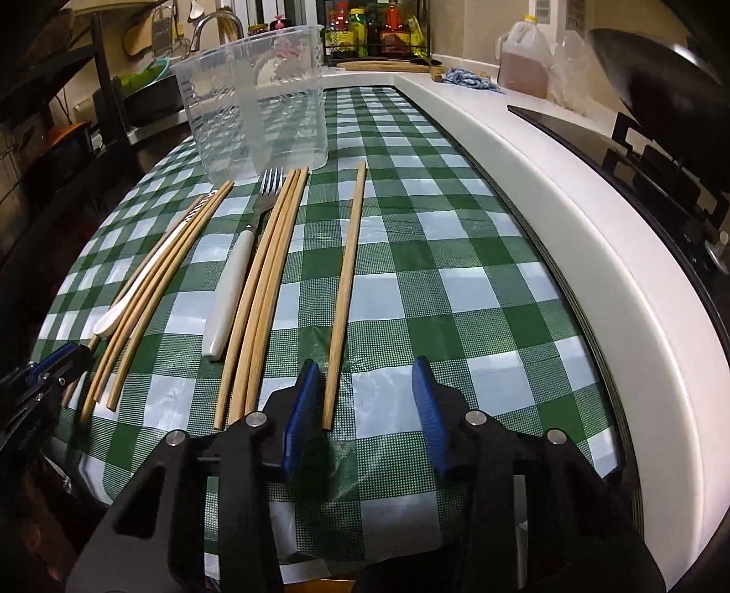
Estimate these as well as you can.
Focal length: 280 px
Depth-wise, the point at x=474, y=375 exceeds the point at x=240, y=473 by 6.9 centimeters.
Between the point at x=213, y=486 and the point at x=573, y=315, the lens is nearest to the point at x=213, y=486.
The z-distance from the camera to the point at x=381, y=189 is 23.0 centimeters.
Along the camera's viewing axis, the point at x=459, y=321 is 14.5 centimeters out.
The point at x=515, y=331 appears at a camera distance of 13.9 centimeters.
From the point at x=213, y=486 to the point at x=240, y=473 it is 6.4 centimeters.
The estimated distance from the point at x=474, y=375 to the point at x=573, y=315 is 8.5 centimeters.
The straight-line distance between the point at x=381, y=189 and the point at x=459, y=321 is 14.1 centimeters.
